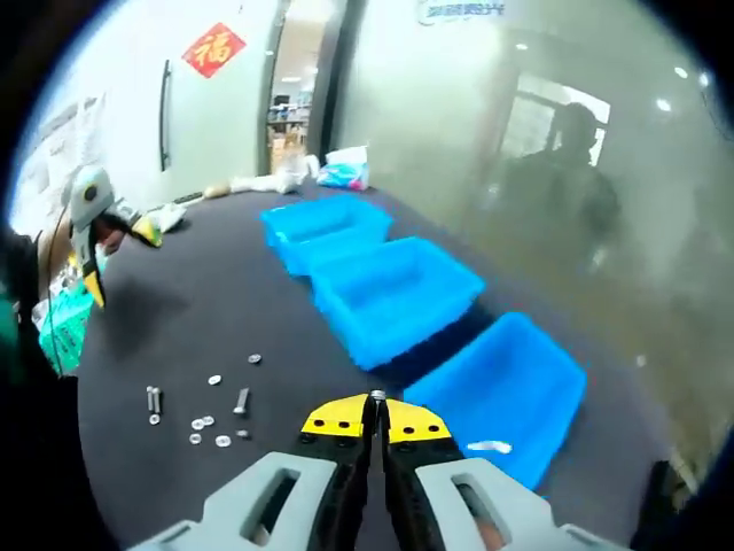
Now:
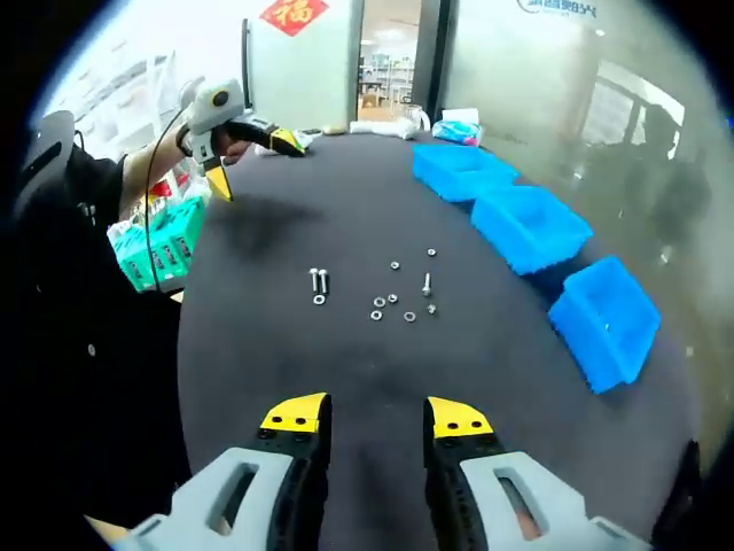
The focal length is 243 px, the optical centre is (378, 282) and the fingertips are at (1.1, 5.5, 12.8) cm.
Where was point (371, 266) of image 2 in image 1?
[199, 379]
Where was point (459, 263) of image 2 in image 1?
[293, 364]
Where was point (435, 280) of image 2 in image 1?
[256, 395]
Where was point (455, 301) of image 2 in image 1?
[276, 417]
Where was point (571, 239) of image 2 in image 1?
[450, 303]
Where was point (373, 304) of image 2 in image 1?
[192, 427]
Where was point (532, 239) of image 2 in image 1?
[364, 333]
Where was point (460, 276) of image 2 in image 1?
[290, 381]
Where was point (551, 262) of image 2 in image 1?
[414, 342]
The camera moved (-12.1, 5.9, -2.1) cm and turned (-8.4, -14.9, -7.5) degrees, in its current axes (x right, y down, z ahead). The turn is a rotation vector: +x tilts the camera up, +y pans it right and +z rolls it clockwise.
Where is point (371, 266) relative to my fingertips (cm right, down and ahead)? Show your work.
Match in image 1: (199, 379)
Lens distortion: too large to triangulate
Depth by eye: about 23.5 cm
Right of the camera = (x - centre x) * depth / focal length = (371 - 378) * 23.5 / 243 = -0.7 cm
Down from the camera = (y - centre y) * depth / focal length = (266 - 282) * 23.5 / 243 = -1.5 cm
Offset = (right, down, depth) - fingertips = (-0.7, -1.5, 23.5) - (1.1, 5.5, 12.8) = (-1.8, -7.0, 10.7) cm
Between the fingers? no
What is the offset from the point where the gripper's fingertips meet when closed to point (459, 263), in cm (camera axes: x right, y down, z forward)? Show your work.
Match in image 1: (293, 364)
Lens distortion: too large to triangulate
Depth by eye: about 24.7 cm
Right of the camera: about 8.6 cm
Down from the camera: about -2.0 cm
Offset = (right, down, depth) - fingertips = (8.6, -2.0, 24.7) - (1.1, 5.5, 12.8) = (7.5, -7.5, 11.9) cm
Between the fingers? no
